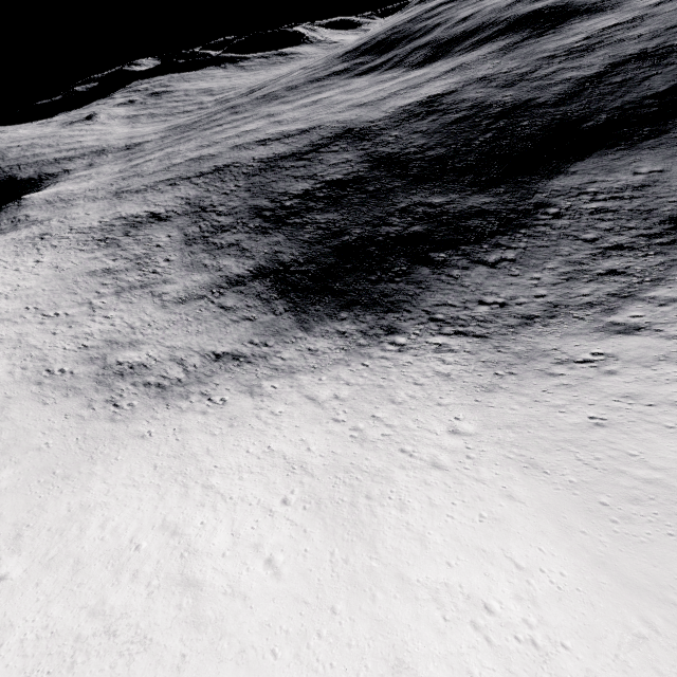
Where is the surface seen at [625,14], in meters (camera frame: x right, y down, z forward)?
(56.37, -63.63, 66.44)

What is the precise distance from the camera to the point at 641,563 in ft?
40.0

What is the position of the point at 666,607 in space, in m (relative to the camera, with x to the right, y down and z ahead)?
(10.47, 8.58, 10.79)

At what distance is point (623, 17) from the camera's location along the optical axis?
6531 centimetres

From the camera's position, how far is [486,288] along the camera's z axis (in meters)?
32.8

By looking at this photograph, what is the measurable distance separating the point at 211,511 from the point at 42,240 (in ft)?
208

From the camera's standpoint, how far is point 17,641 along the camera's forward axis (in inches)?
532

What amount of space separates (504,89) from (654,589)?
244ft

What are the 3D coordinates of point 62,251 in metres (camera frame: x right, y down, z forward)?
(-43.17, -13.67, 53.03)

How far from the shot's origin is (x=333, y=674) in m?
10.6

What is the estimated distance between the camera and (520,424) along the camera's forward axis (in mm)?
20344

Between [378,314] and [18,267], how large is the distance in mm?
52412

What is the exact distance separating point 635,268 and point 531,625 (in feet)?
93.0

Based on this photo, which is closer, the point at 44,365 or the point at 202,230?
the point at 44,365

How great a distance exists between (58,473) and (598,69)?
8342cm

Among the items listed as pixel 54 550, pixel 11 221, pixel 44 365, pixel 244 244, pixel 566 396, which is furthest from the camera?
pixel 11 221

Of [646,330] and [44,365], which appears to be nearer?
[646,330]

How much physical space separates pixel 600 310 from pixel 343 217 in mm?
34172

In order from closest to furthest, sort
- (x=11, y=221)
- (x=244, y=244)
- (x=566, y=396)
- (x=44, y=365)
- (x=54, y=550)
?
1. (x=54, y=550)
2. (x=566, y=396)
3. (x=44, y=365)
4. (x=244, y=244)
5. (x=11, y=221)

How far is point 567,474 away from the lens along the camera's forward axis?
1650cm

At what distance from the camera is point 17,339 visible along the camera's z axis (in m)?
35.4

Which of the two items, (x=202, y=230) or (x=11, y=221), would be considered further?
(x=11, y=221)

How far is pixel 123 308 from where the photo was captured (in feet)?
133
